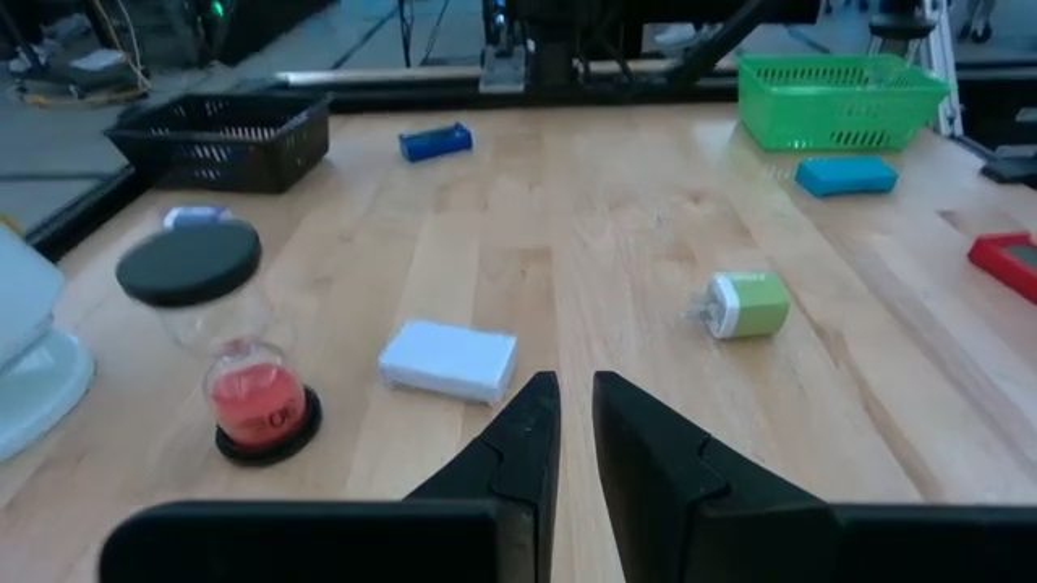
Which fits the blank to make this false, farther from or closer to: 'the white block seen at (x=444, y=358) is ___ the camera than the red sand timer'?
Closer to

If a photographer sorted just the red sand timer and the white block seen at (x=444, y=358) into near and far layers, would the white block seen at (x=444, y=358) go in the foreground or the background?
The background

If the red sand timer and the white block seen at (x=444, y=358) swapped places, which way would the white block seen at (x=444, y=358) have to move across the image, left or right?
Left

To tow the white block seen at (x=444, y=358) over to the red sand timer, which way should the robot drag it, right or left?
Left

